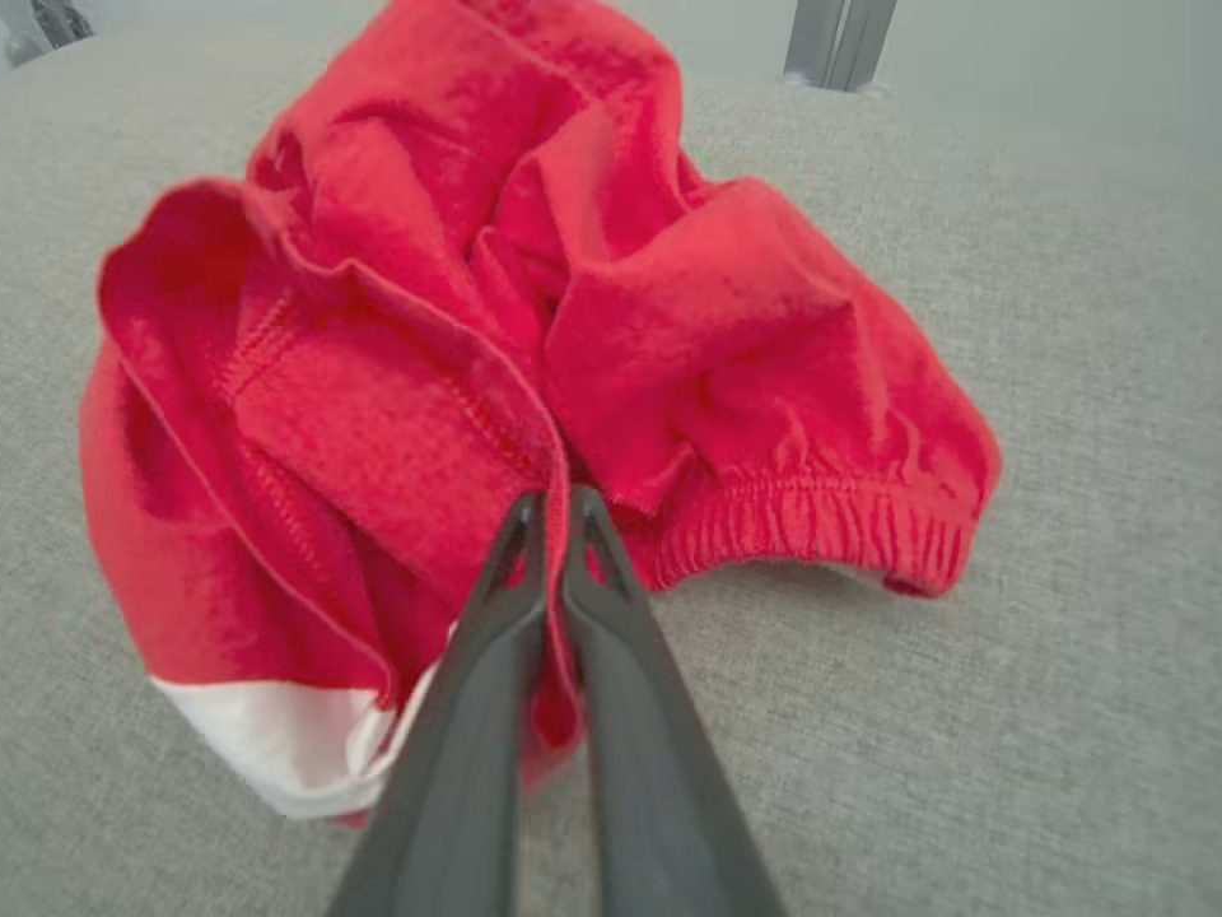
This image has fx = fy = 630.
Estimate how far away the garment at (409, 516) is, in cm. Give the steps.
Real size ≈ 14.9 cm
Opposite edges: (182, 712), (783, 196)
Size in the image = √((783 − 182)² + (712 − 196)²) = 792 px
Depth = focal length × real size / size in the image = 630 × 14.9 / 792 = 11.9 cm
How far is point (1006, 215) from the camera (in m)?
0.219
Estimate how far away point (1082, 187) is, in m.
0.228
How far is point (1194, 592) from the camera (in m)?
0.140
